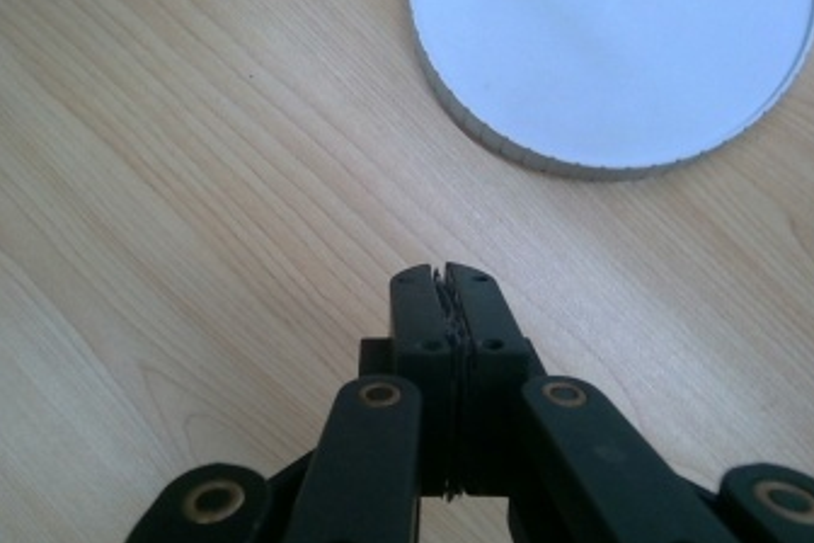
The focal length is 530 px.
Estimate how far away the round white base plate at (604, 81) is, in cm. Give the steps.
Real size ≈ 14.3 cm
Opposite edges: (432, 83), (790, 83)
Apparent size = 790 − 432 = 358 px
Depth = focal length × real size / apparent size = 530 × 14.3 / 358 = 21.2 cm
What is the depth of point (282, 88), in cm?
23.6
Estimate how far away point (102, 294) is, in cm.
23.0
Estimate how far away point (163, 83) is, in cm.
23.9
